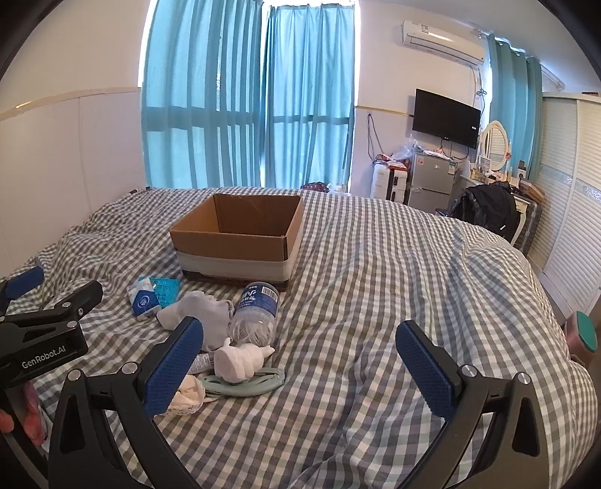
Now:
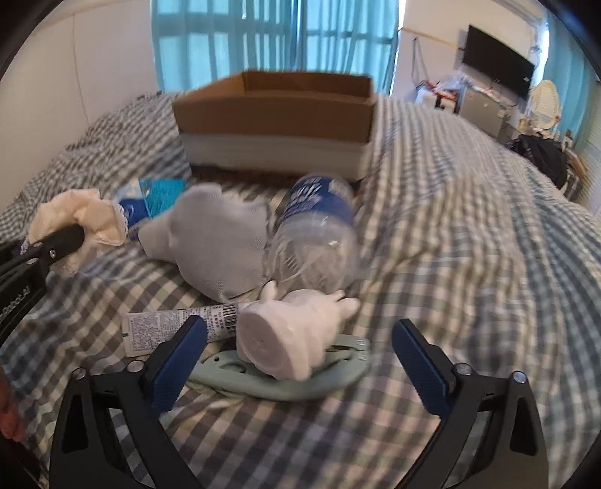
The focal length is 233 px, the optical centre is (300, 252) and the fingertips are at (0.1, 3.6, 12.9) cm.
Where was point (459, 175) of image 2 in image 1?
[362, 263]
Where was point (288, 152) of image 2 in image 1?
[241, 268]
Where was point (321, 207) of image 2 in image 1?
[255, 304]
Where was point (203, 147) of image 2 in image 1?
[191, 261]
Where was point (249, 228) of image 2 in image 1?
[220, 315]
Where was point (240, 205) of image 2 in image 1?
[215, 303]
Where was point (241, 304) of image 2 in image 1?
[216, 351]
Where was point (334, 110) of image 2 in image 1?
[264, 244]
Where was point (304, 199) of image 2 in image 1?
[247, 298]
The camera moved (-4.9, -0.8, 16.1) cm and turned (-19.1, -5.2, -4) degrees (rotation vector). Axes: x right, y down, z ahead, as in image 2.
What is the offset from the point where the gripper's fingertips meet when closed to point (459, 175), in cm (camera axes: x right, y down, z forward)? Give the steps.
Match in image 1: (362, 263)
Lens distortion: too large to triangulate
Depth ≈ 23.2 cm
Right of the camera ≈ 20.2 cm
Down from the camera ≈ -9.8 cm
Offset = (right, down, depth) - fingertips = (20.2, -9.8, 23.2) - (0.1, 3.6, 12.9) = (20.1, -13.4, 10.3) cm
Between the fingers? no
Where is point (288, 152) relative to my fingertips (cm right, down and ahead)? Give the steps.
Match in image 1: (241, 268)
Lens distortion: too large to triangulate
Depth ≈ 21.6 cm
Right of the camera ≈ -1.2 cm
Down from the camera ≈ -10.0 cm
Offset = (right, down, depth) - fingertips = (-1.2, -10.0, 21.6) - (0.1, 3.6, 12.9) = (-1.3, -13.6, 8.7) cm
Between the fingers? no
